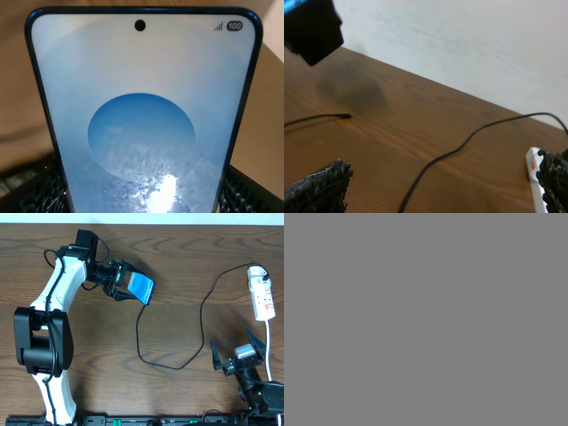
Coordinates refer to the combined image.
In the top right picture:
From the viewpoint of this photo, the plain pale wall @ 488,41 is 53 centimeters away.
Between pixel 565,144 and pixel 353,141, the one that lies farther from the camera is pixel 565,144.
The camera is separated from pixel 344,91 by 47 centimeters.
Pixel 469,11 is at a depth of 52 centimeters.
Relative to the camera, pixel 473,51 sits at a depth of 56 centimeters.
